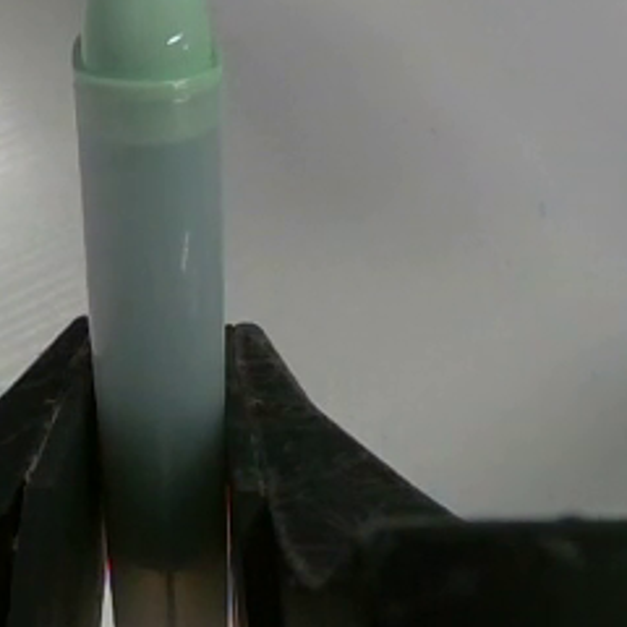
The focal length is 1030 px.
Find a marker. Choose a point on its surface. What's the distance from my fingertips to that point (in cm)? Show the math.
Where the fingertips would meet: at (168, 340), depth ≈ 14.9 cm
Marker: at (144, 58), depth ≈ 9.3 cm
Ahead = object depth − fingertip depth = 9.3 − 14.9 = -5.6 cm
Right of the fingertips ≈ 0.0 cm
Down from the fingertips ≈ -3.2 cm
Straight-line distance = √(ahead² + right² + down²) = √((-5.6)² + 0.0² + (-3.2)²) = 6.4 cm
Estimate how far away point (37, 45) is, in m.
0.377
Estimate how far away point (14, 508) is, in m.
0.081
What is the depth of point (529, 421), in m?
0.434
